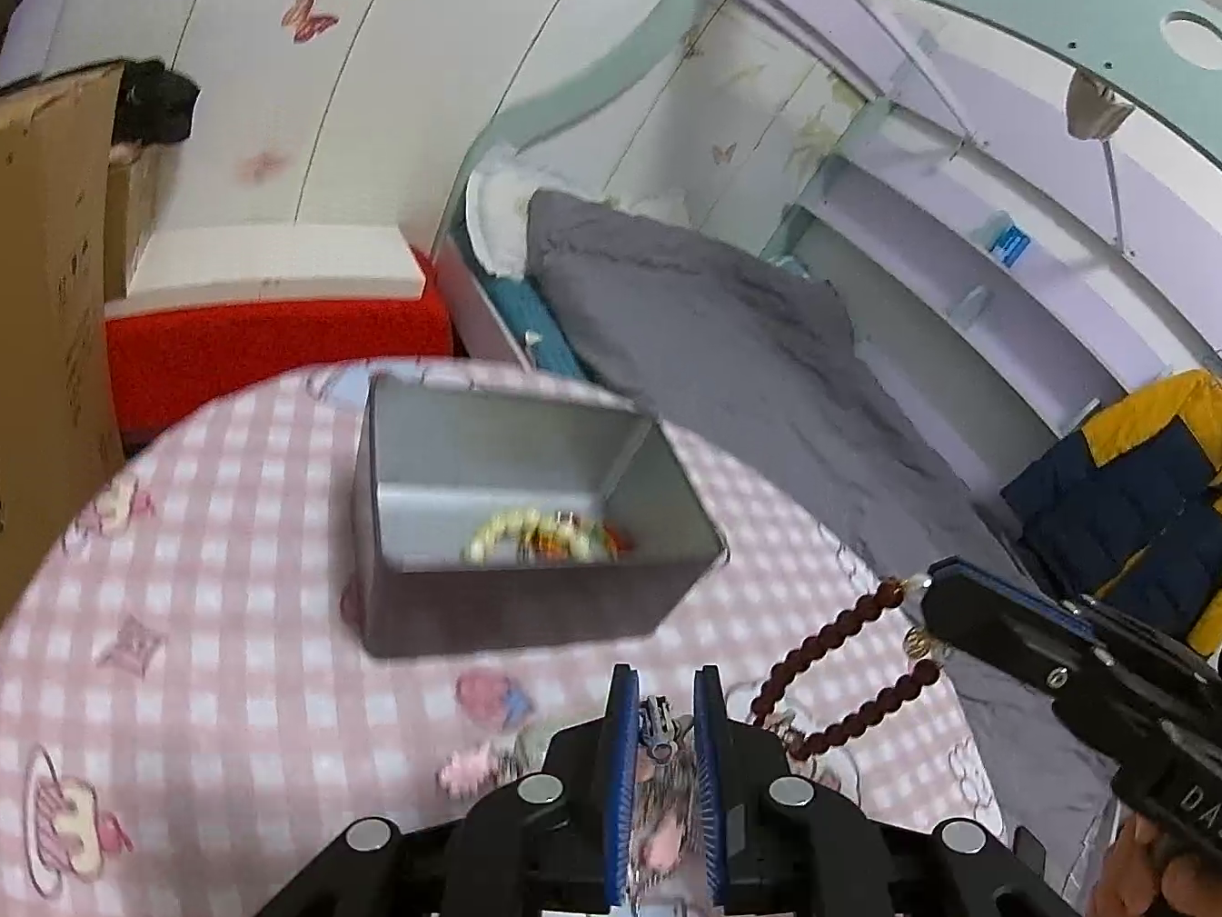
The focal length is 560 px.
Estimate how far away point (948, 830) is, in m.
0.07
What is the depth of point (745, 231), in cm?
168.2
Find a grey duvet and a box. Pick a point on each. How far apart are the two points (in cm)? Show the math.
Grey duvet: pixel (735, 349), depth ≈ 111.4 cm
Box: pixel (442, 460), depth ≈ 25.0 cm
Offset across the image ≈ 43.9 cm
Depth offset = 111.4 − 25.0 = 86.4 cm
Straight-line distance = √(offset across the image² + depth offset²) = √(43.9² + 86.4²) = 96.9 cm
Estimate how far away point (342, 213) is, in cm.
97.1
